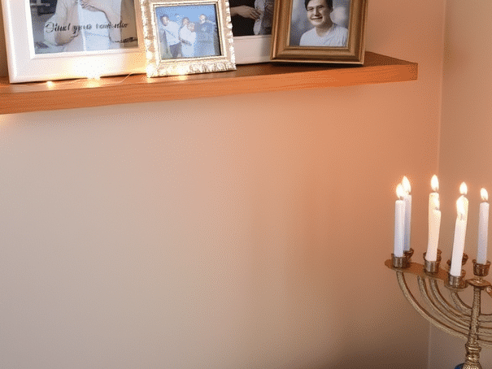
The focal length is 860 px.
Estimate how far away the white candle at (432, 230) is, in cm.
173.3
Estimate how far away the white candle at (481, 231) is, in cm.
172.3
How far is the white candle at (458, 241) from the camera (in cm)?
167.8
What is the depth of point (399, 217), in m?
1.777
